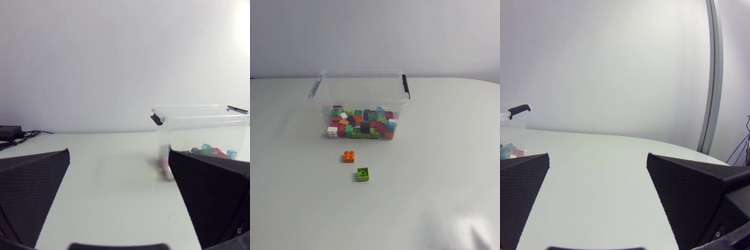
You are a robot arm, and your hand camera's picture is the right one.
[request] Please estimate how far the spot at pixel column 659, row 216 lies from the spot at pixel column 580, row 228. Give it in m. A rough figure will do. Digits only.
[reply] 0.17
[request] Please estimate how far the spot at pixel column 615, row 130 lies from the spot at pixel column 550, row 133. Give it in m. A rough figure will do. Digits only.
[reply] 0.34
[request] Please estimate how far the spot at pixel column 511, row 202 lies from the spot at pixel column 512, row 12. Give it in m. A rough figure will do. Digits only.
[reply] 0.97
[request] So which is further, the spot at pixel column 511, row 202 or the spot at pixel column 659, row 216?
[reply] spot at pixel column 659, row 216
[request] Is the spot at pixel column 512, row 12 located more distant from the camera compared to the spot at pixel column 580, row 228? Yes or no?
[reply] Yes
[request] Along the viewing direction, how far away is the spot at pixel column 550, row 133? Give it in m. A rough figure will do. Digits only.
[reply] 0.71
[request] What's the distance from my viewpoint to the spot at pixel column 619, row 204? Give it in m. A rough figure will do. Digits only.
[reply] 0.33
